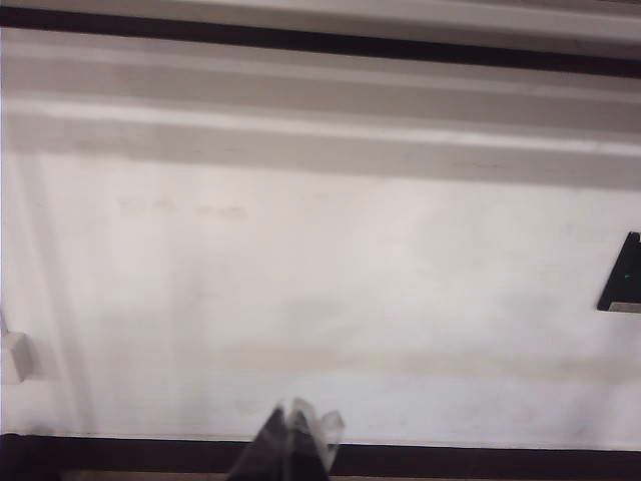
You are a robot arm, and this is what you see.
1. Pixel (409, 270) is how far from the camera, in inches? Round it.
The depth of pixel (409, 270) is 20 in.
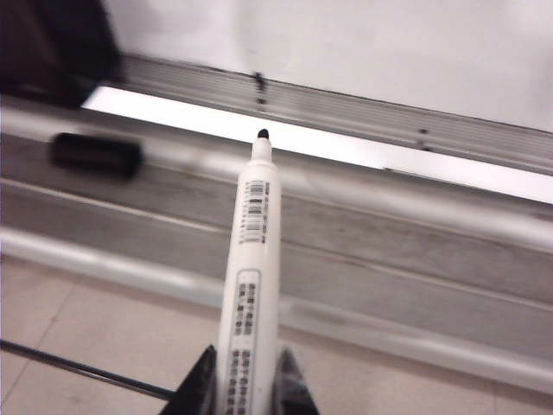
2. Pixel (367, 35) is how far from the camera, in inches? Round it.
The depth of pixel (367, 35) is 5 in.
